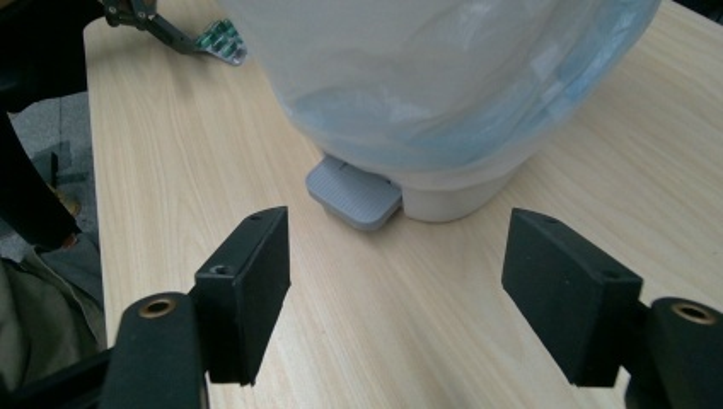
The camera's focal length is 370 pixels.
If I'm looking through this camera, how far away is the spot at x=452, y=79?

14.9 centimeters

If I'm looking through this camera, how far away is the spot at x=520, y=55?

15.2 centimeters

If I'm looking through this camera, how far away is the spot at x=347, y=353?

23.1 centimeters

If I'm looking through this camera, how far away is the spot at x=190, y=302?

6.7 centimeters

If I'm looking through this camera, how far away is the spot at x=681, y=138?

29.3 centimeters

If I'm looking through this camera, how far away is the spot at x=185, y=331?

6.0 centimeters

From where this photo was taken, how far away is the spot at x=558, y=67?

17.0 centimeters

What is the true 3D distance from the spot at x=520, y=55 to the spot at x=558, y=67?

3.1 centimeters

